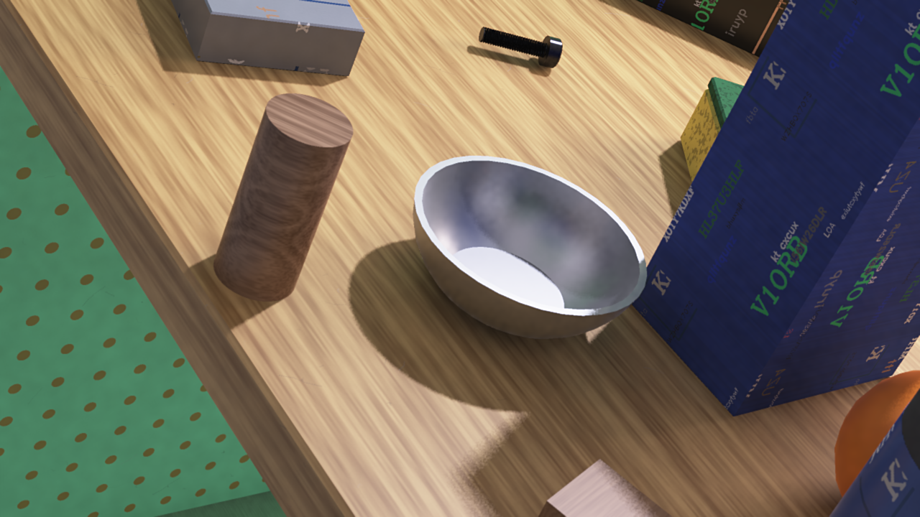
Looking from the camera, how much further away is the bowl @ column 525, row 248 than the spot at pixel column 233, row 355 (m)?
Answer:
0.097
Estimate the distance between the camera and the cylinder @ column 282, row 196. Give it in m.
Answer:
0.547
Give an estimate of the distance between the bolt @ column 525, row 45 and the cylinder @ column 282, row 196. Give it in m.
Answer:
0.269
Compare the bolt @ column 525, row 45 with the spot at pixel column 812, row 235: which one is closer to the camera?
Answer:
spot at pixel column 812, row 235
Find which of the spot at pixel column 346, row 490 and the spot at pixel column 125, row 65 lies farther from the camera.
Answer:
spot at pixel column 125, row 65
